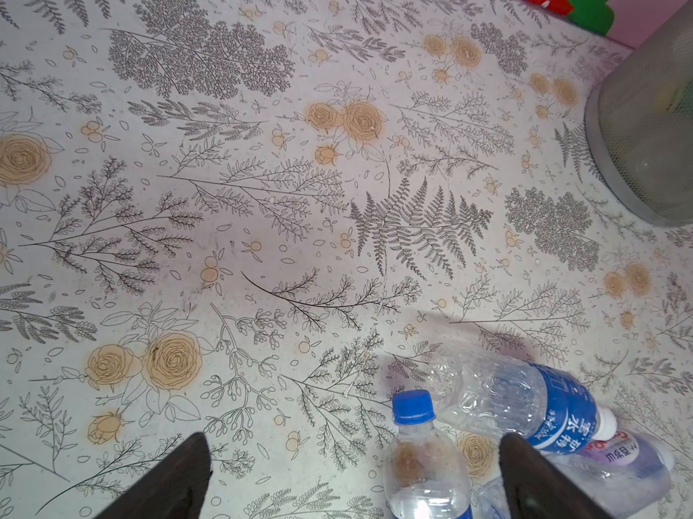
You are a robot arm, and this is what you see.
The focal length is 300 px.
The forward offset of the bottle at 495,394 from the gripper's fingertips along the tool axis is 0.09 meters.
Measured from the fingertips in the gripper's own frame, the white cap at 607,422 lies 0.21 meters to the right, 0.13 meters down and 0.11 meters forward.
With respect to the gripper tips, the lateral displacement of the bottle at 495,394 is 0.10 meters to the right.
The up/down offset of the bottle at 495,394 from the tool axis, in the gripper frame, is 0.08 meters down.
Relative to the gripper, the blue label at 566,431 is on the right.
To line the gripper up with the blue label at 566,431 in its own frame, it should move 0.15 meters to the right and 0.11 meters down.
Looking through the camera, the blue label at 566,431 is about 0.22 meters away.
